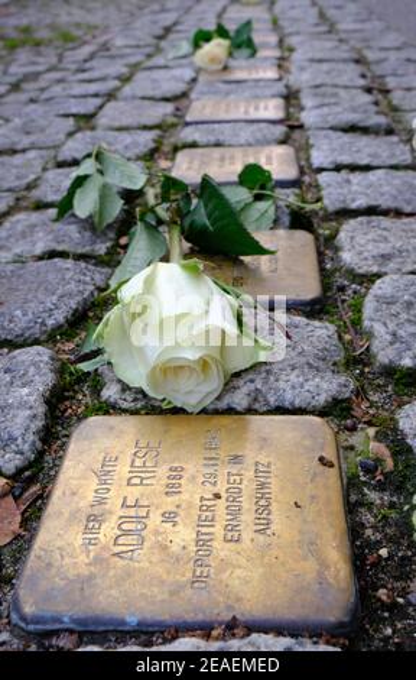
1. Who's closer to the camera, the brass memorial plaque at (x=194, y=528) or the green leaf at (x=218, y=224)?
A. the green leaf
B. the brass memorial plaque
B.
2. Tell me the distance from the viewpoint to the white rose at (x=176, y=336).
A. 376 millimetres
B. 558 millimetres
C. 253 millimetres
A.
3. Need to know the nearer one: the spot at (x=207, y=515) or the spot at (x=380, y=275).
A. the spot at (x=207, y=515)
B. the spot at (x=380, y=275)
A.
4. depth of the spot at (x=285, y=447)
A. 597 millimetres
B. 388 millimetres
B.
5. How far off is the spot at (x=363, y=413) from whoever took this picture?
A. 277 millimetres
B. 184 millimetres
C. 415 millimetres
C.
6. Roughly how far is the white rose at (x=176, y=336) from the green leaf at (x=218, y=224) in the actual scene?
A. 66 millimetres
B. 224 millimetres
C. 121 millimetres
C.
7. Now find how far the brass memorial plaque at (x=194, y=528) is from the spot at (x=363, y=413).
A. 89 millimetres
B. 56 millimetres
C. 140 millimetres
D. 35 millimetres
A.
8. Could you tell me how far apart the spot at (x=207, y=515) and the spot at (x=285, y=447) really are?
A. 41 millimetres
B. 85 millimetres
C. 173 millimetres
A.
